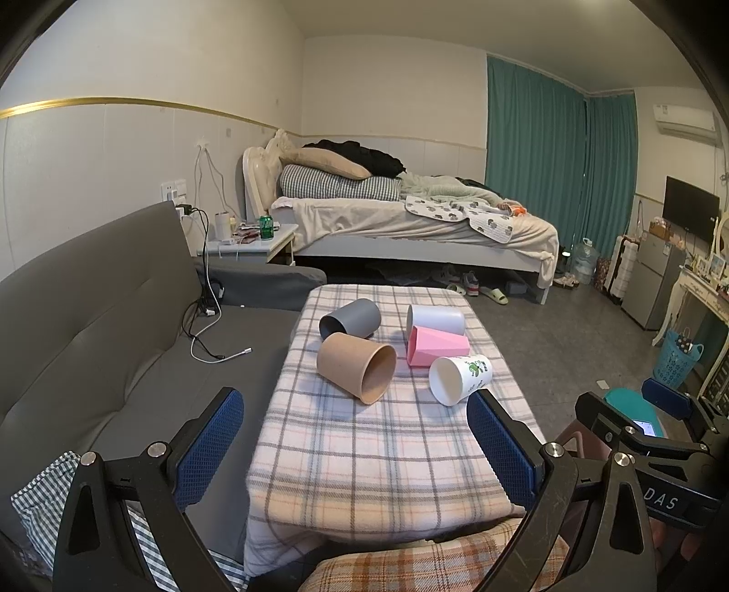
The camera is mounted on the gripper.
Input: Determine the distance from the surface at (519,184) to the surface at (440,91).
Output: 146.8 centimeters.
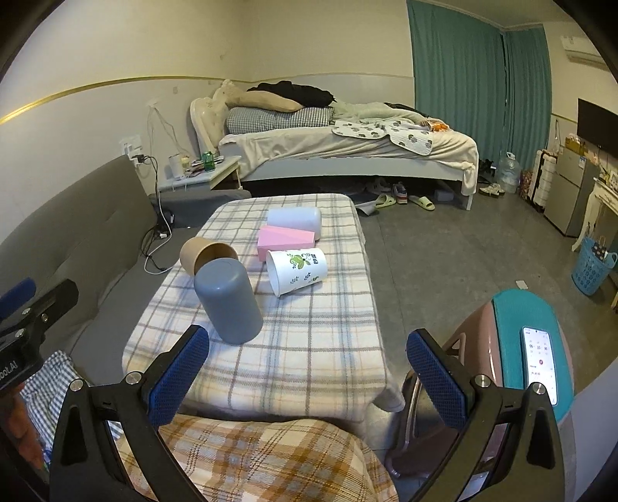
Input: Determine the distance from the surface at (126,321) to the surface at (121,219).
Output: 48.2 centimeters.
